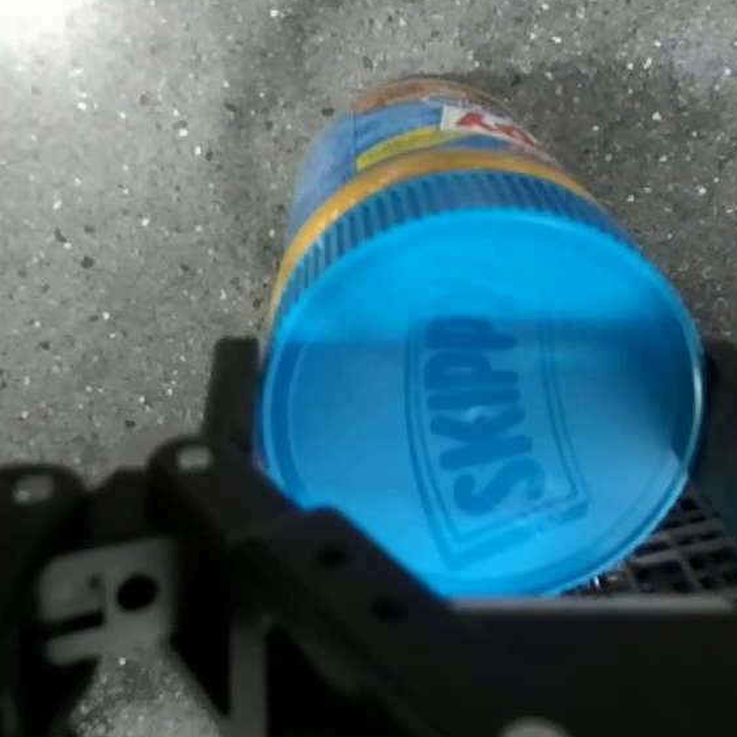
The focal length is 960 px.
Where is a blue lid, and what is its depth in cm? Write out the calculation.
Pixel: (483, 397)
Opposite edges: (302, 260), (673, 499)
Span in pixels = √((673 - 302)² + (499 - 260)²) = 441 px
Real span ≈ 7.2 cm
Distance = focal length · real span / span in pixels = 960 · 7.2 / 441 = 15.7 cm
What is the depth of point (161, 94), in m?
0.275
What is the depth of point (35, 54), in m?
0.273
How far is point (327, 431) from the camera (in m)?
0.158
